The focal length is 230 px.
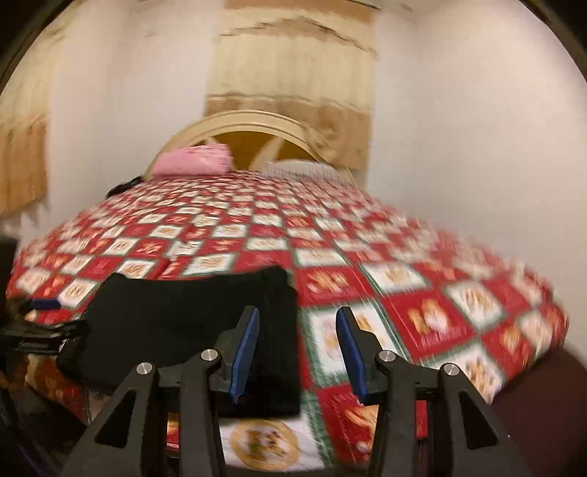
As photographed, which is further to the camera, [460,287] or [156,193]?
[156,193]

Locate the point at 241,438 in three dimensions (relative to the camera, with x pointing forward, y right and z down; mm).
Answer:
(129, -43, 145)

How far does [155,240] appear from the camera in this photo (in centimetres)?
47.5

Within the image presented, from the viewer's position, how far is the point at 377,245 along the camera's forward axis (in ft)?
1.642

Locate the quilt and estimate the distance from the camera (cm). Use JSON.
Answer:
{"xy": [403, 286], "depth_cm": 27.3}

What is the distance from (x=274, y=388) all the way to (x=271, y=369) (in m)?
0.018

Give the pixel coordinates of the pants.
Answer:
(183, 319)

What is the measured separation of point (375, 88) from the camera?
62.71 inches

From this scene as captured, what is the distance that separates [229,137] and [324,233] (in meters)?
1.572

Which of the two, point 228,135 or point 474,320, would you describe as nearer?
point 474,320

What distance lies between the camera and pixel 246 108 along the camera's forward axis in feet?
5.364

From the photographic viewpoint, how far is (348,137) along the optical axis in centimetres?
176.7

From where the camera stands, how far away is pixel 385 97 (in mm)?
1626

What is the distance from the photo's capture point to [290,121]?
1.687m

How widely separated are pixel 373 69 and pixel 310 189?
154.2 centimetres

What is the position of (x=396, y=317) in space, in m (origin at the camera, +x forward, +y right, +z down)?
(0.222, 0.110, 0.070)

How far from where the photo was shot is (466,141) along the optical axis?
1020mm

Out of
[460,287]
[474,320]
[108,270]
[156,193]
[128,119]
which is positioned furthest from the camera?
[128,119]

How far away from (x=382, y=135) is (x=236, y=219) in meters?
1.810
